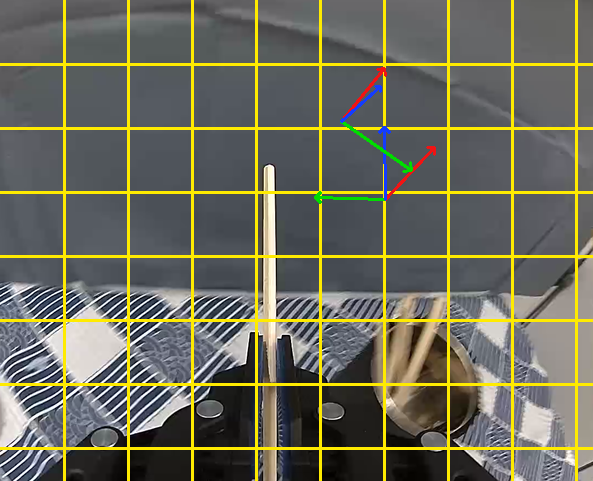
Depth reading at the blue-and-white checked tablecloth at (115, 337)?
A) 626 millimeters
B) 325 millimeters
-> B)
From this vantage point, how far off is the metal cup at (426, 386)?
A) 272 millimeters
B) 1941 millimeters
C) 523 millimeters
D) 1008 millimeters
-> A)
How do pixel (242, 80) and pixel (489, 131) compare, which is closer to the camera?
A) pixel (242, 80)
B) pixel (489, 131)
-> A)
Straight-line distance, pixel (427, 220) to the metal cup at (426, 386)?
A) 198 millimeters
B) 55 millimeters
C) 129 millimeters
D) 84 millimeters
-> A)
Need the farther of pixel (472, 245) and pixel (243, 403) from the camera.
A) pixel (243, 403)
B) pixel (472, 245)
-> B)
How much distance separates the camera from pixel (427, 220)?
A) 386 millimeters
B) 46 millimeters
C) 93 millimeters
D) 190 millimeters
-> A)
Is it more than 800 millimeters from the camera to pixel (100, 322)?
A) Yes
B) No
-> B)
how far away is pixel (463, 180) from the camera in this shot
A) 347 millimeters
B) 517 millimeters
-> A)
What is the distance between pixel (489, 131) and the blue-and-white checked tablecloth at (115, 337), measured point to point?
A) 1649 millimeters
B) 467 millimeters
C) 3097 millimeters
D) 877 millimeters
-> B)
